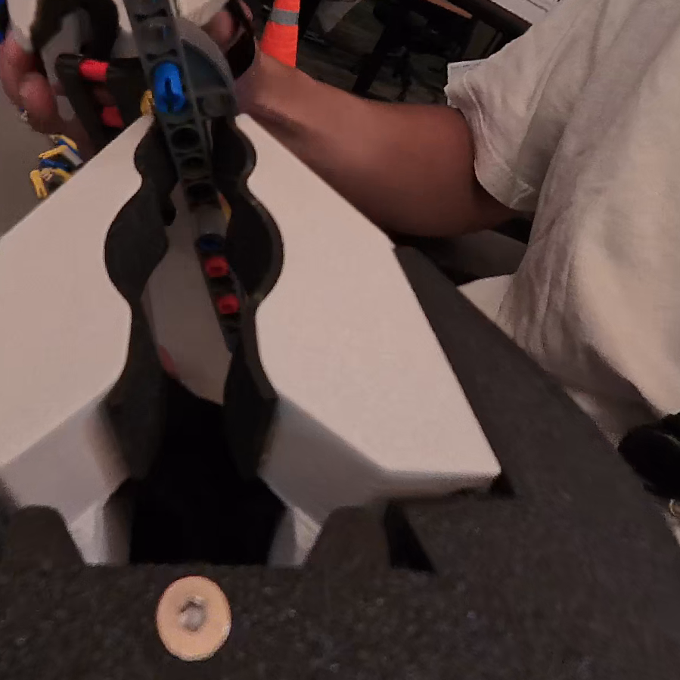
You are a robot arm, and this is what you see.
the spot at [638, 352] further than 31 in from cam Nope
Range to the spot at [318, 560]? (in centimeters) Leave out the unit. 6.4
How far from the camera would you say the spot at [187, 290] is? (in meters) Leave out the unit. 0.307
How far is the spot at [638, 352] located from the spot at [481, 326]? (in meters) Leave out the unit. 0.287
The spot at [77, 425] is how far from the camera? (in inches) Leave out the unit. 2.7
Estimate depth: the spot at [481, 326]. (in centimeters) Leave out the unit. 9.1
